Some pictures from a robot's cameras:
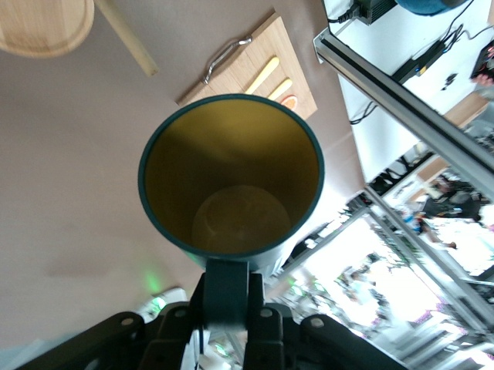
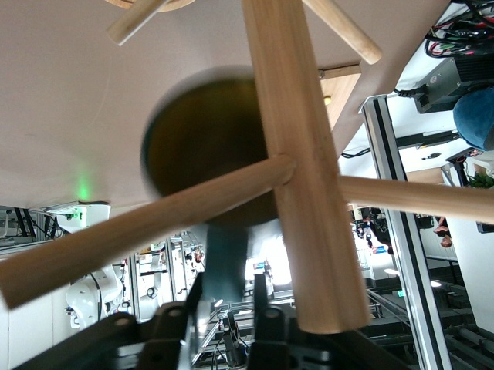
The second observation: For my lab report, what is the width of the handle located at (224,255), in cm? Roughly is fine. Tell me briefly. Measured across, the handle located at (224,255) comes to 2 centimetres.
